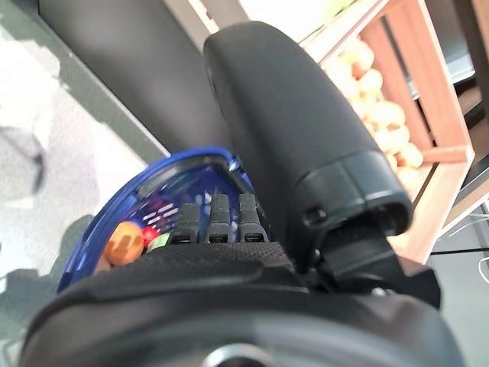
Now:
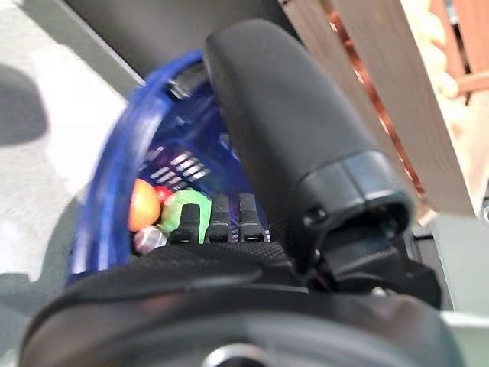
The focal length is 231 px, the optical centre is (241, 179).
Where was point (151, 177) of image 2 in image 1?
[142, 219]
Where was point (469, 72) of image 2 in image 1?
[435, 145]
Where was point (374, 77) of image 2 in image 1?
hidden
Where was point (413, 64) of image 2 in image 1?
hidden
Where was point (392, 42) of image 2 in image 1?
hidden
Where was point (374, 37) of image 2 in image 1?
hidden
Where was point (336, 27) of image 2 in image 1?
hidden
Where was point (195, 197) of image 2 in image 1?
hidden
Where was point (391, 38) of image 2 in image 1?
hidden
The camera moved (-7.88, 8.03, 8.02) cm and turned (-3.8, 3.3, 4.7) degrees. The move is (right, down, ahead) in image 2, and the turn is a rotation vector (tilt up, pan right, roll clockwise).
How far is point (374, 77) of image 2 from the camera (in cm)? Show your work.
Match in image 1: hidden, so can't triangulate
Depth by eye: about 29.9 cm
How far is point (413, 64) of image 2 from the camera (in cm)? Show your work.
Match in image 1: hidden, so can't triangulate
Depth by eye: about 26.3 cm
